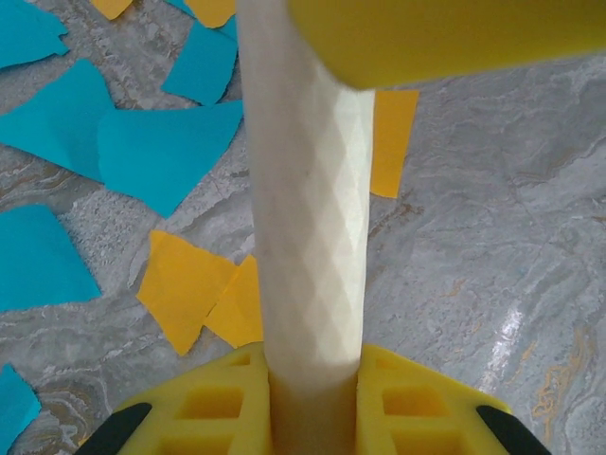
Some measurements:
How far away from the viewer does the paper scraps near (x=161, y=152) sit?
The camera is 8.2 inches from the paper scraps near (x=161, y=152).
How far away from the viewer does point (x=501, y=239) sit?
The camera is 7.8 inches from point (x=501, y=239).
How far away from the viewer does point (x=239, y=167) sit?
The camera is 8.2 inches from point (x=239, y=167).
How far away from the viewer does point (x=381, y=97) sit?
The camera is 8.5 inches from point (x=381, y=97).
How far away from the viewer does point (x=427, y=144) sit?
The camera is 8.3 inches from point (x=427, y=144).
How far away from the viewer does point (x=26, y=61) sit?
The camera is 8.6 inches from point (x=26, y=61).
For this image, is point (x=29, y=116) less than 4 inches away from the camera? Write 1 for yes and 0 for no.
0
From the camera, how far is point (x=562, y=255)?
Approximately 7.7 inches.
